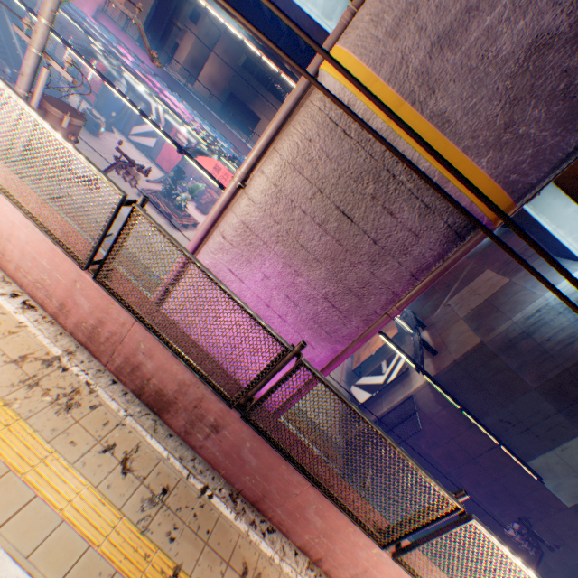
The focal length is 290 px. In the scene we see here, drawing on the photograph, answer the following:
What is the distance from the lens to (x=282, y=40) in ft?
72.2

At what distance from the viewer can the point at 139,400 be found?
13.1ft

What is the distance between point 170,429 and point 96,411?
0.95 meters

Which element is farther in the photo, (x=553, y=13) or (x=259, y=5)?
(x=259, y=5)

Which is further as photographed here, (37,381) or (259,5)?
(259,5)

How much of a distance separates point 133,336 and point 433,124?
4724 mm

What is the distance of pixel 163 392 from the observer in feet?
12.7

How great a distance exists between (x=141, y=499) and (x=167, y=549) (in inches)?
22.5

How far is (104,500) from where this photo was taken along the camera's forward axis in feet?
9.90

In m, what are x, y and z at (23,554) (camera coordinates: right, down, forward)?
(-2.25, 2.24, 2.44)

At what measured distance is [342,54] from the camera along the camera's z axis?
378 centimetres

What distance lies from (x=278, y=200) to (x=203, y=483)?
13.4 ft

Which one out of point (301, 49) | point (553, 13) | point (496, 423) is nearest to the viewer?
point (553, 13)

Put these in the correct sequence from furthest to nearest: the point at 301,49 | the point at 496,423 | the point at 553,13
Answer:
the point at 301,49
the point at 496,423
the point at 553,13

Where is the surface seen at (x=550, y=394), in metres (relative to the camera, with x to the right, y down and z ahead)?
(11.85, 4.77, 13.09)

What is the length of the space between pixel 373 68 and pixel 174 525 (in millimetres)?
6002

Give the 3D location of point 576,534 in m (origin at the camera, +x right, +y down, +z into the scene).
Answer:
(14.37, 12.25, 14.44)

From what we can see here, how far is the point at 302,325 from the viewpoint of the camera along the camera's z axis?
491 cm

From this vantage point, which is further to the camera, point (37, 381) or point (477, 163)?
point (477, 163)

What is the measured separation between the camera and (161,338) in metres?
3.61

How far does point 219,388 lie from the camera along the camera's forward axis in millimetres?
3590

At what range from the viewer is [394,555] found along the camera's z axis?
3.50 m

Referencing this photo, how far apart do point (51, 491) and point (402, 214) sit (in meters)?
5.12
